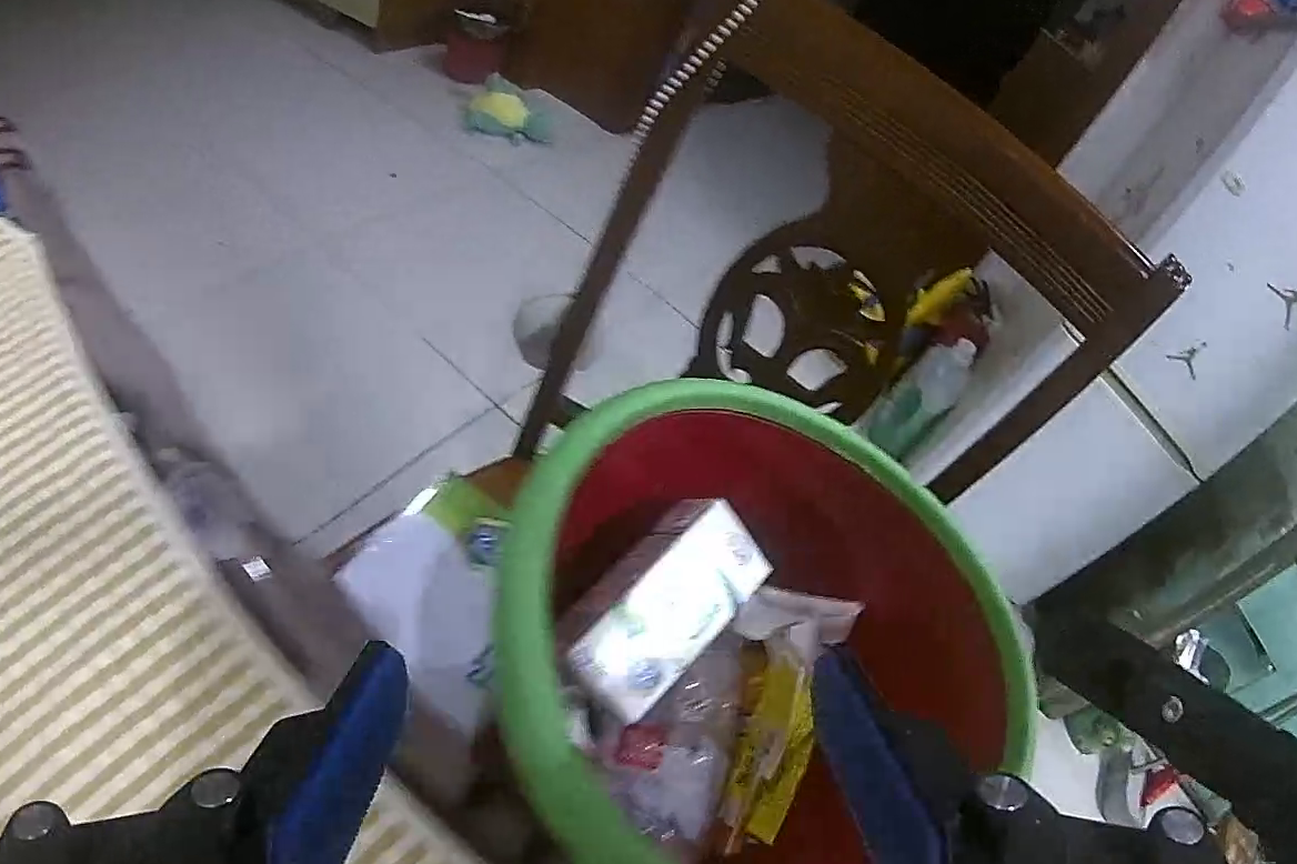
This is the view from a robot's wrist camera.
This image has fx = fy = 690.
The small carton at pixel column 674, row 593 measures 2.4 inches across.
The longest side of the small carton at pixel column 674, row 593 is approximately 4.4 inches.
Of the bottle and the small carton at pixel column 674, row 593, the more distant from the viewpoint is the bottle.
